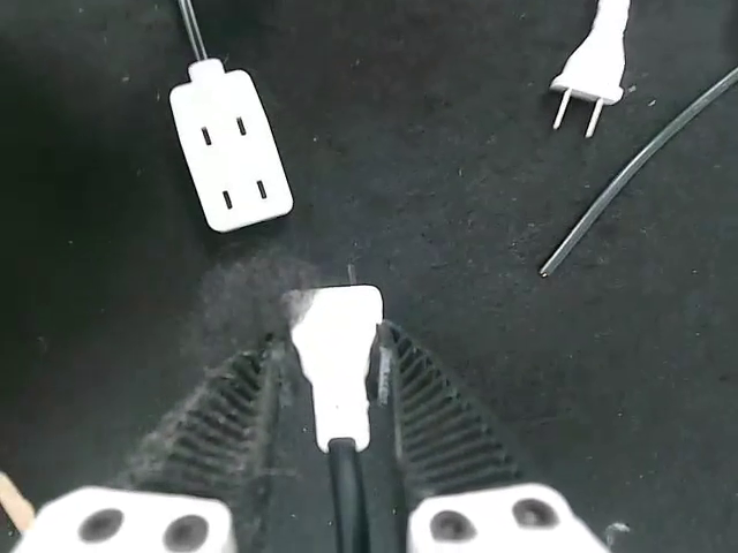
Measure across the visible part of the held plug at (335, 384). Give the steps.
Physical span ≈ 3.4 cm
Opposite edges: (335, 287), (335, 437)
Span in pixels = 437 - 287 = 150 px
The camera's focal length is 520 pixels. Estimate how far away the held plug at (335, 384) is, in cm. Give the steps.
Depth = focal length * physical span / span in pixels = 520 * 3.4 / 150 = 11.8 cm
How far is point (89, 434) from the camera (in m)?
0.194
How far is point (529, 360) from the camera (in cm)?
21.8
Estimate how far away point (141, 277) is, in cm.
18.9
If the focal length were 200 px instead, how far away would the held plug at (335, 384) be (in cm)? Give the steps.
Depth = focal length * physical span / span in pixels = 200 * 3.4 / 150 = 4.5 cm
